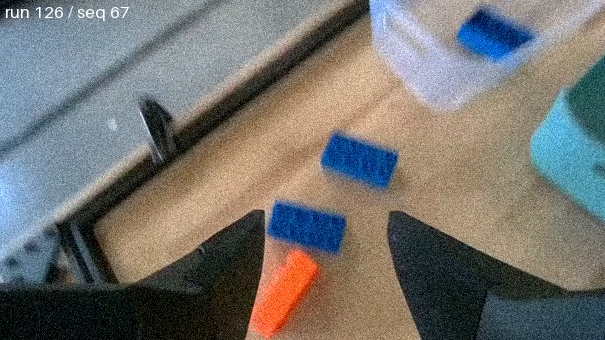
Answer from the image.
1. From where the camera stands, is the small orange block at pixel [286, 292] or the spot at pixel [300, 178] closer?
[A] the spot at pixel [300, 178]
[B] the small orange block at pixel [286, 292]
B
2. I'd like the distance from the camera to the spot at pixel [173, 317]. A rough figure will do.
2 inches
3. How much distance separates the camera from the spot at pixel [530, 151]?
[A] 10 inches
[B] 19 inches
A
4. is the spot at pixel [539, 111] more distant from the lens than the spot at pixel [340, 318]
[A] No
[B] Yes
B
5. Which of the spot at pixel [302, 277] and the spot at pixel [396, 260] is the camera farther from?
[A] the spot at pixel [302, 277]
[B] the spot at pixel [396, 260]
A
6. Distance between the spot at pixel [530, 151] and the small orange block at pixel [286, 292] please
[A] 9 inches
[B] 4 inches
A
